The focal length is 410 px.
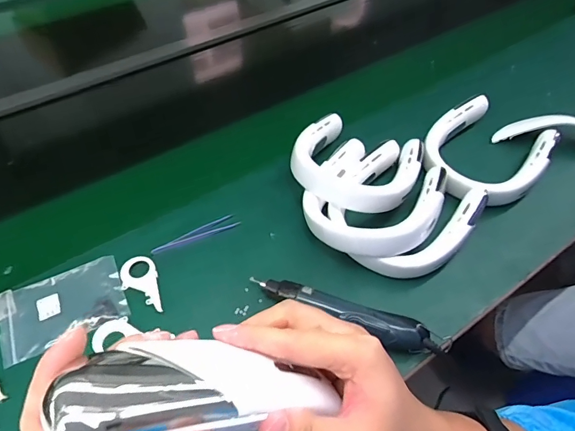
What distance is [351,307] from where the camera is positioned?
19.90 inches

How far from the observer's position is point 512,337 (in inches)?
32.29

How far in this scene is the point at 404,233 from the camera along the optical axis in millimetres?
540

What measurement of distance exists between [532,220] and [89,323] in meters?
0.651

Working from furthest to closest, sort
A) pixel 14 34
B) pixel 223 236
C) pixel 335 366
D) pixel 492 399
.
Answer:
pixel 14 34 → pixel 492 399 → pixel 223 236 → pixel 335 366

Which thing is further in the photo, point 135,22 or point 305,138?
point 135,22

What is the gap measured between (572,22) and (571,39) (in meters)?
0.042

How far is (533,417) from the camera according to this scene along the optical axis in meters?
0.320

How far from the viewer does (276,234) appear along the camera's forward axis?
0.613 metres

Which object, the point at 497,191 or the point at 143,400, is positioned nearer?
the point at 143,400

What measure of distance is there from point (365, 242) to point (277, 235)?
5.39 inches

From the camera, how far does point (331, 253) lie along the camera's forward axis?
0.590 meters

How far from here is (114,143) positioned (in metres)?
1.573

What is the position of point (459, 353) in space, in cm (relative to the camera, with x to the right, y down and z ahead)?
(50.7, 40.6, 120.2)

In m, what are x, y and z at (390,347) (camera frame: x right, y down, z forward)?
(0.126, 0.162, 0.502)

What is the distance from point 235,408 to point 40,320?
1.440ft

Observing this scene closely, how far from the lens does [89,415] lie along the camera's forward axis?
0.183m

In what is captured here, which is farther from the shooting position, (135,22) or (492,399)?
(135,22)

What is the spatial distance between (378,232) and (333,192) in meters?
0.098

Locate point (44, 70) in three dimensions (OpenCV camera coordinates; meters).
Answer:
(-0.819, -0.487, 1.420)

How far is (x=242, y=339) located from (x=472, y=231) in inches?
18.26

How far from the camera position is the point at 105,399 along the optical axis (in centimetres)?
19.0

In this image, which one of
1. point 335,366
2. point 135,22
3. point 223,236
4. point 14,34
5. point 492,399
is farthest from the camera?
point 135,22
